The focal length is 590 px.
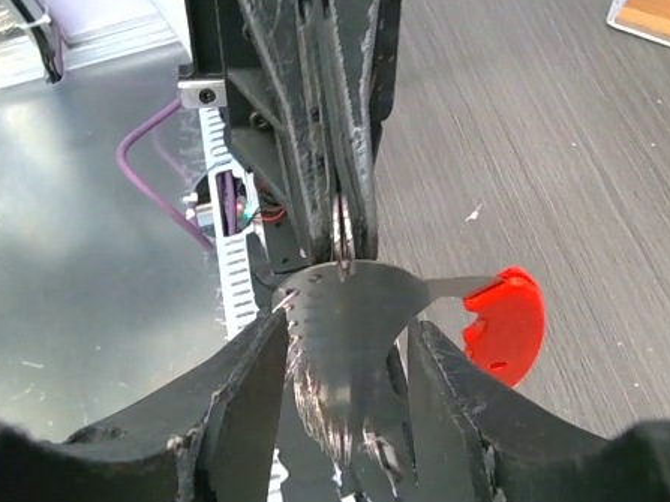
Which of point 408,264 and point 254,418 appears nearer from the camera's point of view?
point 254,418

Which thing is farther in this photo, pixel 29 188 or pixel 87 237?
pixel 29 188

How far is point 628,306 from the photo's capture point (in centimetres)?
47.3

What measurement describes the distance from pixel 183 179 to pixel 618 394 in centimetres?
44.8

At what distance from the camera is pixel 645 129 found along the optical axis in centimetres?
55.4

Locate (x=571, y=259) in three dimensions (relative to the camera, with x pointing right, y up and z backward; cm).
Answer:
(20.5, -0.8, -50.0)

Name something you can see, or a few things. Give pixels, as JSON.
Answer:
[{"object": "red-and-silver metal keyring", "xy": [502, 328]}]

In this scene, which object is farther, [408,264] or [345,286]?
[408,264]

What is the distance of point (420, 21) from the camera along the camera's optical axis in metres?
0.67

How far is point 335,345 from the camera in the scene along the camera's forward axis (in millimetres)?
155

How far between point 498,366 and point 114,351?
1.367 feet

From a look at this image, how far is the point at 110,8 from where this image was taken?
720mm

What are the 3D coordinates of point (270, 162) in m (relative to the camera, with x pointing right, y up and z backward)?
(-0.021, 0.029, -0.196)

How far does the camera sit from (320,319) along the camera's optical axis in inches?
6.07

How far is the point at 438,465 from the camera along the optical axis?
93mm

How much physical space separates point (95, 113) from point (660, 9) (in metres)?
0.63

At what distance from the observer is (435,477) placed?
0.10 m

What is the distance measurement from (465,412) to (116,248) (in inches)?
21.55
